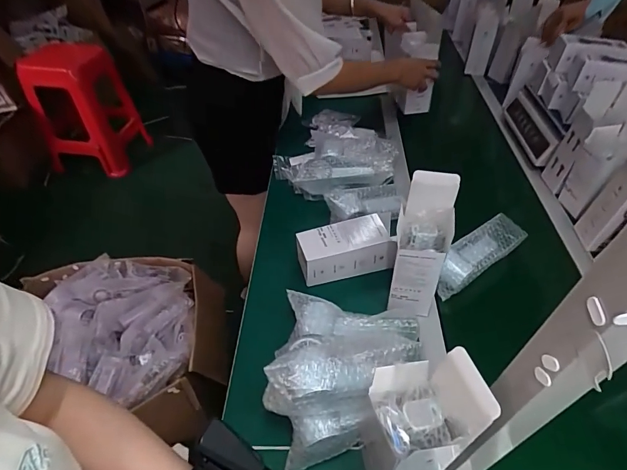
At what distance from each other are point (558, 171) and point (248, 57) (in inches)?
28.92

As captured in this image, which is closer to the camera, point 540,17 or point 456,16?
point 540,17

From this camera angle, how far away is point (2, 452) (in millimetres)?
206

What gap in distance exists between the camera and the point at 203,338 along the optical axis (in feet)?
3.78

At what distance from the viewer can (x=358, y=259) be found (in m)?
0.69

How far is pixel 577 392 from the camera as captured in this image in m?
0.28

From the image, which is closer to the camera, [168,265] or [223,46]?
[223,46]

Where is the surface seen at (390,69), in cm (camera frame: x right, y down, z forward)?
(18.4, -39.0, 89.7)

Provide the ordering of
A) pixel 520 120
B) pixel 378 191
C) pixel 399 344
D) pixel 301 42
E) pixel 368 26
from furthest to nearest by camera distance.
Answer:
pixel 368 26 > pixel 520 120 > pixel 378 191 > pixel 301 42 > pixel 399 344

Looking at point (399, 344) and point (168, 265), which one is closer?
point (399, 344)

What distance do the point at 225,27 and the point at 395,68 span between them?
0.39 metres

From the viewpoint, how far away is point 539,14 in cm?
112.1

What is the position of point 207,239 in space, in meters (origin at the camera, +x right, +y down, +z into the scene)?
(-0.589, 0.026, 2.207)

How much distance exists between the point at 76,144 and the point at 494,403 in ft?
7.27

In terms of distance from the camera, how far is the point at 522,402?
31.0 centimetres

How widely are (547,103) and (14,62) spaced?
82.11 inches

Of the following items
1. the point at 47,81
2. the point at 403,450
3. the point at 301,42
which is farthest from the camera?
the point at 47,81

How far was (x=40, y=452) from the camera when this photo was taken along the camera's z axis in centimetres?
22.3

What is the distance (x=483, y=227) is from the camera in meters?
0.72

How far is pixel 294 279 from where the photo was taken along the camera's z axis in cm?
70.7

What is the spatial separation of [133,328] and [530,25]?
147.3 cm

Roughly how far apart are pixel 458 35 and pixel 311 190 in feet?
3.73

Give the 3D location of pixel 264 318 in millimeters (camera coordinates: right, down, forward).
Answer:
(-84, 146, 679)
